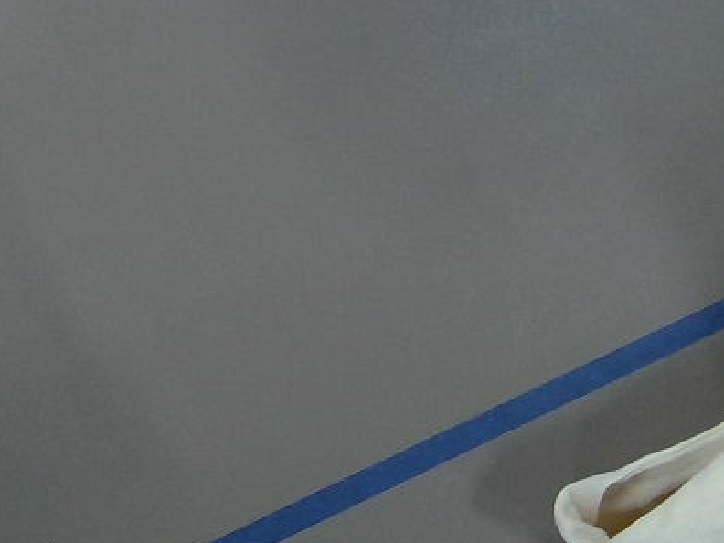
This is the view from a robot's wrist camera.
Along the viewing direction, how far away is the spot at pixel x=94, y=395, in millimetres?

Looks like 307mm.

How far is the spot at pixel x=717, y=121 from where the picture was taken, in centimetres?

Close to 33.5cm.

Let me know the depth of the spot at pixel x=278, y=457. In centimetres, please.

Around 30.6cm.

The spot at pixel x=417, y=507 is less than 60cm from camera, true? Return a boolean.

True

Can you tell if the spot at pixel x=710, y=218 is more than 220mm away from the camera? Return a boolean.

True

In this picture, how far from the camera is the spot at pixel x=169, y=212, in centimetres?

Depth: 32.0cm.

